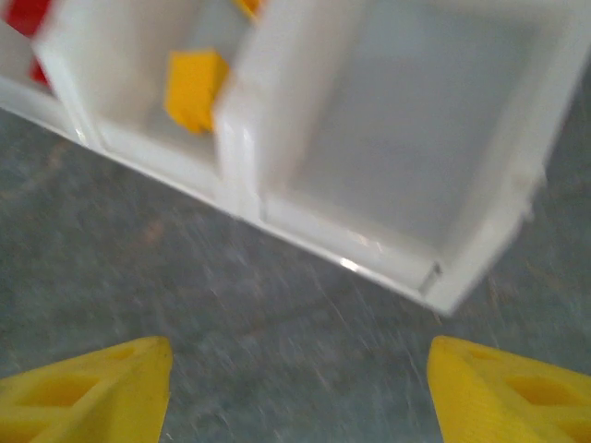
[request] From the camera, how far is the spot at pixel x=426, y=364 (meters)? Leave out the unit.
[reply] 0.199
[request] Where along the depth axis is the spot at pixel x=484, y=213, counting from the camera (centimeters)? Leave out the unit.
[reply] 13.7
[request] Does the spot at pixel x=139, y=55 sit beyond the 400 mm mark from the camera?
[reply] nope
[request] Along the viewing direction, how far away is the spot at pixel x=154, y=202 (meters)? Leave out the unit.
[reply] 0.257
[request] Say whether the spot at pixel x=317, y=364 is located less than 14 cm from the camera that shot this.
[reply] nope
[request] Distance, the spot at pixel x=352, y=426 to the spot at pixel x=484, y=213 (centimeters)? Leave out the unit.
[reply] 14.4
